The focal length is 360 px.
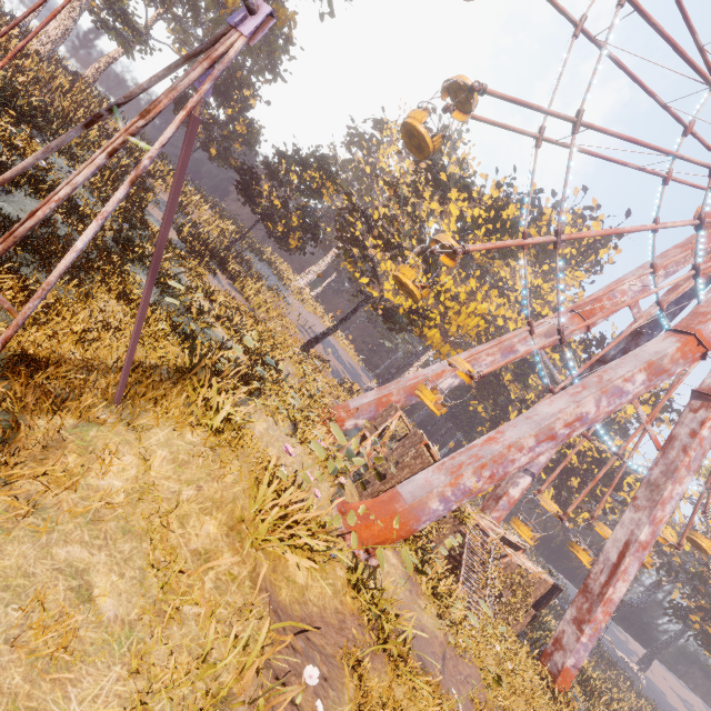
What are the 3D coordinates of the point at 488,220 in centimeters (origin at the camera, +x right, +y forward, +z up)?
(920, 2464, 936)

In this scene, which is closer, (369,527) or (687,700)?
(369,527)

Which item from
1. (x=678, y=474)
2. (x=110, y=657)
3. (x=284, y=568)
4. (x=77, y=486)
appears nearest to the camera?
(x=110, y=657)

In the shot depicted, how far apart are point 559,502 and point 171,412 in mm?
50139

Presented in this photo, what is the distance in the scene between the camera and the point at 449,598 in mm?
12797

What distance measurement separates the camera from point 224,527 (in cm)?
654

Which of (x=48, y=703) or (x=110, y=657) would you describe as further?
(x=110, y=657)

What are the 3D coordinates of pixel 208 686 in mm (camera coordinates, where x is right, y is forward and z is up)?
(-1745, 4215, -3918)

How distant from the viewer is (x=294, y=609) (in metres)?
7.34

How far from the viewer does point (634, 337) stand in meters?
21.8

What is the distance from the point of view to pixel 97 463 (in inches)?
223

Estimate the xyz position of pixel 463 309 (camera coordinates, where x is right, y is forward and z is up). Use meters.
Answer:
(7.60, 24.95, 3.24)

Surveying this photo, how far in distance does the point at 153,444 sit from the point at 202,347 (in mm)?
6945

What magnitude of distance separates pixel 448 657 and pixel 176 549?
994 centimetres

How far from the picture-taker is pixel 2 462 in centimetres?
459

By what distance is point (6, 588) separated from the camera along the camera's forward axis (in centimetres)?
369

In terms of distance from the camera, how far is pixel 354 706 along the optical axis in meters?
5.98

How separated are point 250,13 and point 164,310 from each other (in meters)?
10.8

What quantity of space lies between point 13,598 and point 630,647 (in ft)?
364

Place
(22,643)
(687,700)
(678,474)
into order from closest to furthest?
(22,643)
(678,474)
(687,700)

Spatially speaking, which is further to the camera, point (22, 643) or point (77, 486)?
point (77, 486)

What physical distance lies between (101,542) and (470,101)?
16642 mm

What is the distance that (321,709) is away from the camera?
15.8 ft
